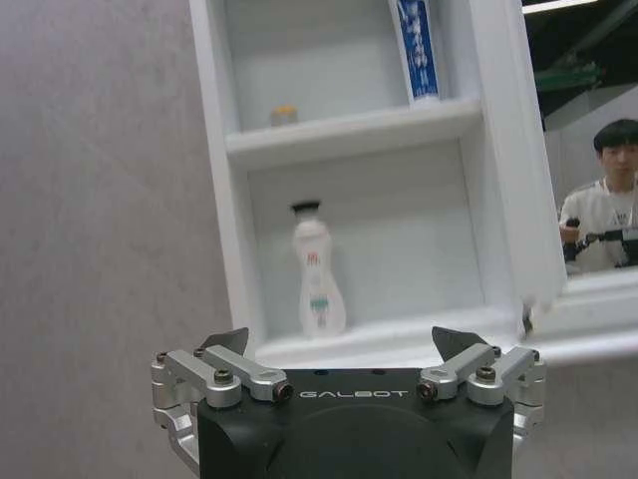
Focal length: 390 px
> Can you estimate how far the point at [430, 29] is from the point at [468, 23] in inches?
2.5 in.
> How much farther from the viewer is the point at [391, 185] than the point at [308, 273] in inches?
2.8 in.
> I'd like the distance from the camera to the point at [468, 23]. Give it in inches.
15.1 in.
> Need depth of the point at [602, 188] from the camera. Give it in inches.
15.6 in.
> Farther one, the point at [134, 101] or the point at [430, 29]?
The point at [134, 101].
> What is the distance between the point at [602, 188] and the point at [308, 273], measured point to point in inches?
12.3 in.
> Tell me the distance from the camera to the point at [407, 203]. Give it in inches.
19.1 in.
